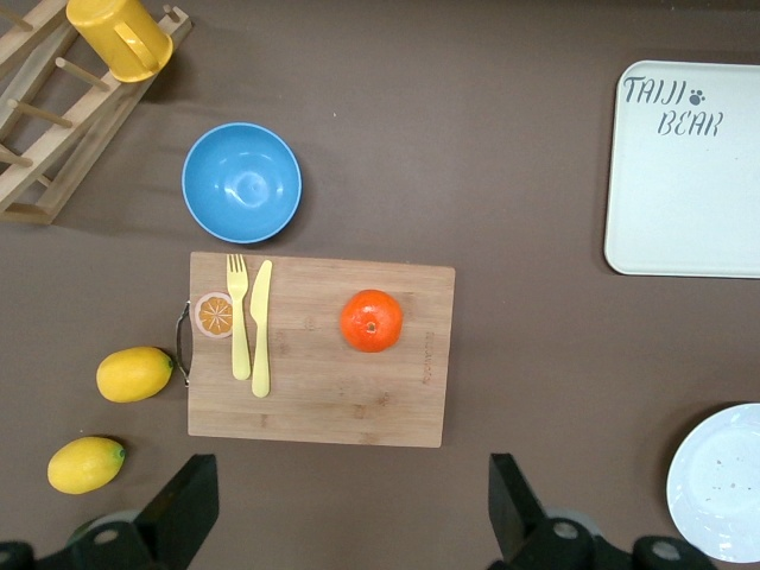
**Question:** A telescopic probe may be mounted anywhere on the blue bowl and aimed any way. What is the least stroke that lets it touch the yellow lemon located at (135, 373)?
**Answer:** Approximately 6.2 inches.

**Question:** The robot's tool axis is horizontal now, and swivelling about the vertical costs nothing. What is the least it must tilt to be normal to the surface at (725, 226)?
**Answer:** Approximately 90 deg.

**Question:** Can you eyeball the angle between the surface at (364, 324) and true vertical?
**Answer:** Approximately 82 deg.

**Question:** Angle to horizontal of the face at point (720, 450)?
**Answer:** Approximately 3 deg.

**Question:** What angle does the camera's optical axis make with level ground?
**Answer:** Approximately 85 deg.

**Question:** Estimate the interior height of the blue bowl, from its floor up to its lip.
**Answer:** Approximately 1.4 inches.

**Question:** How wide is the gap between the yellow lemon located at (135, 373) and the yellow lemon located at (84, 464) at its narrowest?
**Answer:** Approximately 2.4 inches.

